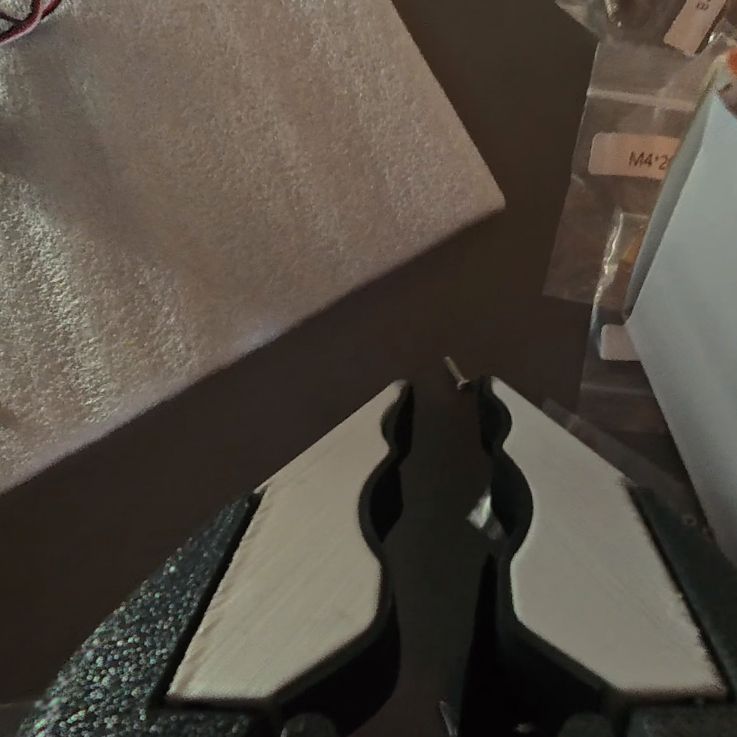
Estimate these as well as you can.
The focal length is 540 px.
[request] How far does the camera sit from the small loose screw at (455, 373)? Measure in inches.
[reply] approx. 6.1 in
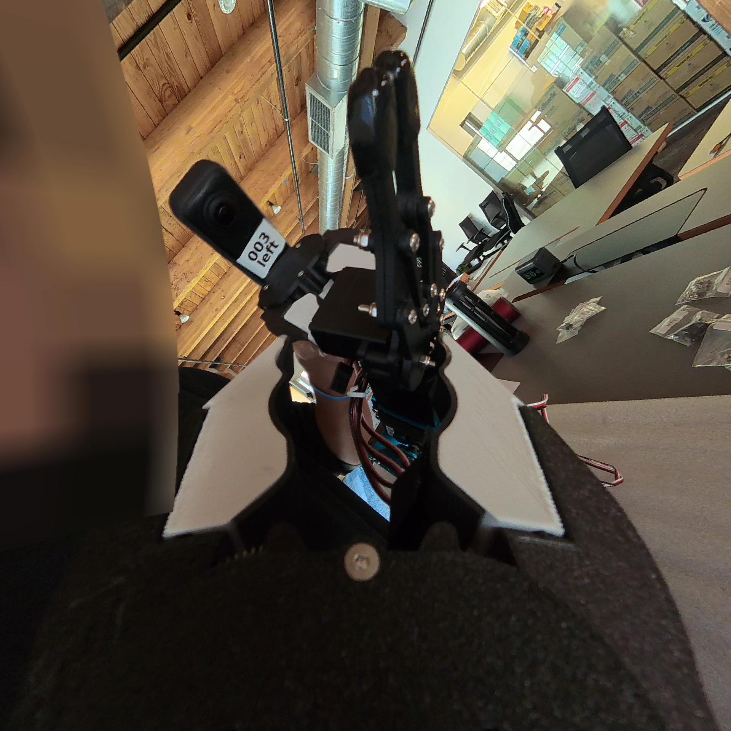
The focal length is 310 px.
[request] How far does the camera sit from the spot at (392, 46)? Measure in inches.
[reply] approx. 148.5 in
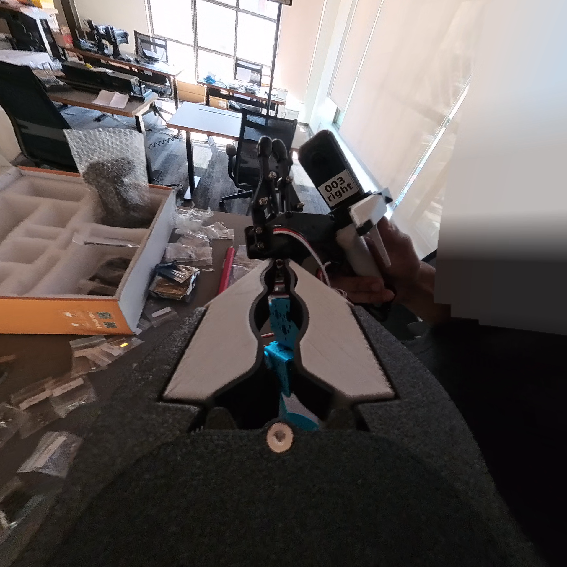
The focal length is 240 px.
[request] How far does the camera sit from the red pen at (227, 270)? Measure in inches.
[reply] approx. 19.6 in
